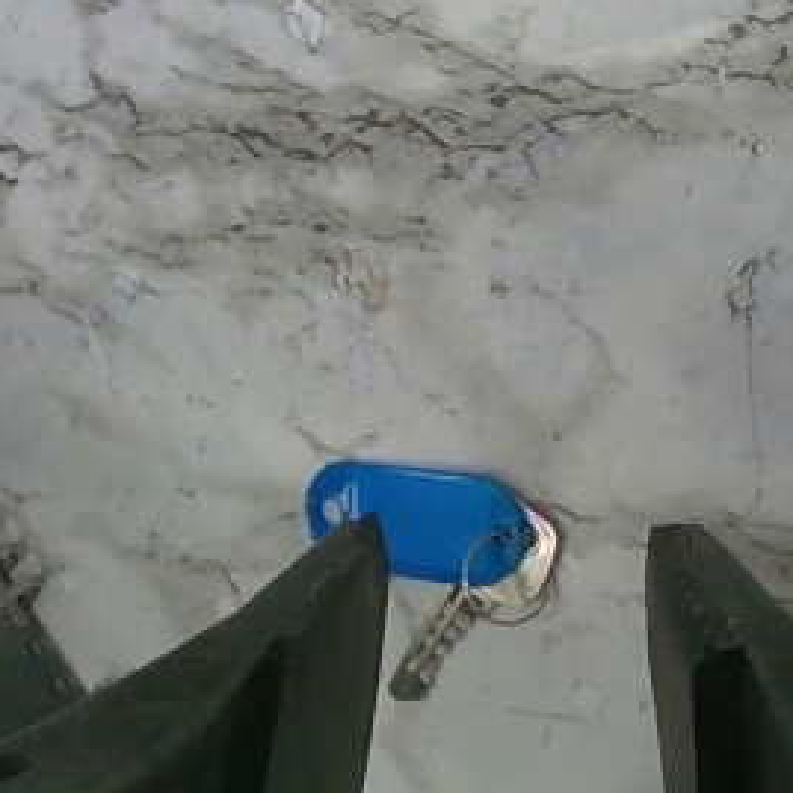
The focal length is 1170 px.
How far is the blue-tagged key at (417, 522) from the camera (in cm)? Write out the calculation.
Actual span ≈ 2.2 cm
Edge pixels: (413, 578), (422, 469)
Apparent span = √((422 - 413)² + (578 - 469)²) = 109 px
Depth = focal length × actual span / apparent span = 1170 × 2.2 / 109 = 23.6 cm
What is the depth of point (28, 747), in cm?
7.9
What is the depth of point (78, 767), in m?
0.073
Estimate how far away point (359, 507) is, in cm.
23.1
